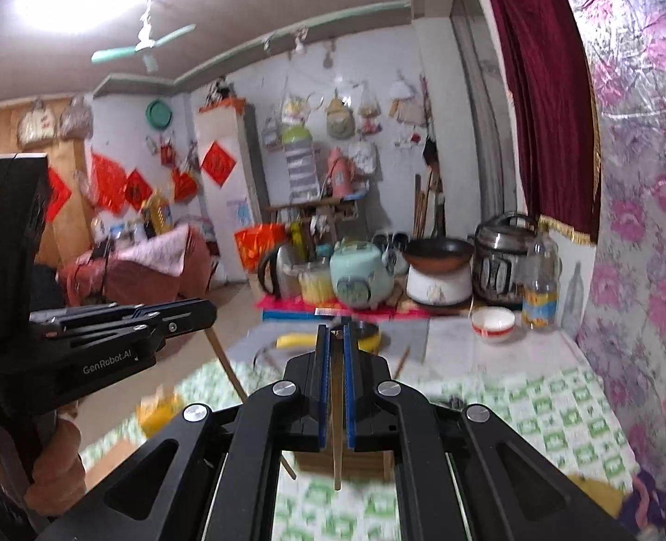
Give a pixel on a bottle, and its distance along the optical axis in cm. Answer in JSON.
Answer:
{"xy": [540, 284], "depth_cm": 60.3}

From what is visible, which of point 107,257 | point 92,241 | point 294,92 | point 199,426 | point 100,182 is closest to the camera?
point 199,426

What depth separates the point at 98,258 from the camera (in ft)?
4.287

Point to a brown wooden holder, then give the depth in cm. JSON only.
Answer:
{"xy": [365, 464], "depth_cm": 33.0}

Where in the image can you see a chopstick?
[337, 437]

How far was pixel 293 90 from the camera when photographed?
2.220 m

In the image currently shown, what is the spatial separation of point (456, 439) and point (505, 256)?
2.756ft

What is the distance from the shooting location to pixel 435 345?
0.700 meters

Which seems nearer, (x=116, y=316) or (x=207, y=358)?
(x=116, y=316)

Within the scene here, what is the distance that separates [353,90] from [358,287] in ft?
6.507

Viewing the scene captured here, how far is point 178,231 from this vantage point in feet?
5.802

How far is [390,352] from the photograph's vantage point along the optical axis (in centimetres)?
71.5

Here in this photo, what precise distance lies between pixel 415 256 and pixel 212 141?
89.94 inches

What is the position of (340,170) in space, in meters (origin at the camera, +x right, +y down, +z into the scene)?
(0.056, -0.751, 2.041)

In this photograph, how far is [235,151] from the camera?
224.5 centimetres

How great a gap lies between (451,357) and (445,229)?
1741 mm

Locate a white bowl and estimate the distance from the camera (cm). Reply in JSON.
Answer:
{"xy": [492, 324], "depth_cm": 64.0}

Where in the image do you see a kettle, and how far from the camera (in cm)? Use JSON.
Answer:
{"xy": [281, 264], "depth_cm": 113.8}

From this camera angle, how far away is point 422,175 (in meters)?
2.221

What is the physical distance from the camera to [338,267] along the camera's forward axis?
0.964 m

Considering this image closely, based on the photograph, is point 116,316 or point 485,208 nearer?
point 116,316

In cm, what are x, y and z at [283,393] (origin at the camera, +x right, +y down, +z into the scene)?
(-1.5, 3.7, 7.9)
